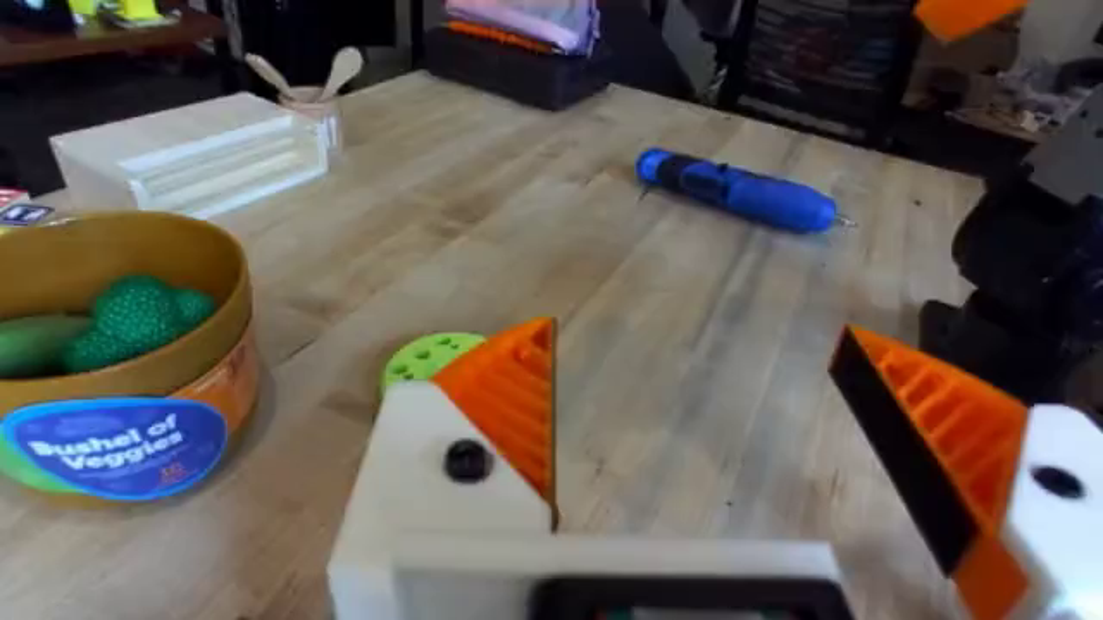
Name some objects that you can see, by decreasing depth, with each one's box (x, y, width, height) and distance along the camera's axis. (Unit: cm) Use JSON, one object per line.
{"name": "black office chair", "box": [717, 0, 205, 148], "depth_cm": 159.8}
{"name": "black box", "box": [426, 28, 184, 82], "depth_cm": 84.6}
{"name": "wooden spoon", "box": [317, 46, 47, 56], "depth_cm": 65.6}
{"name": "small cup", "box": [279, 86, 64, 69], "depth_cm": 65.4}
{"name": "blue electric screwdriver", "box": [636, 148, 217, 84], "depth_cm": 61.6}
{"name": "wooden spoon", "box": [245, 53, 55, 49], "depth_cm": 60.9}
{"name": "white wooden box", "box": [52, 93, 275, 124], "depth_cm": 55.7}
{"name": "lime green disc", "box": [381, 332, 105, 59], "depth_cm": 40.3}
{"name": "green toy vegetable", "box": [0, 313, 91, 66], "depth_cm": 29.5}
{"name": "green toy vegetable", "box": [62, 276, 155, 96], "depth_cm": 27.9}

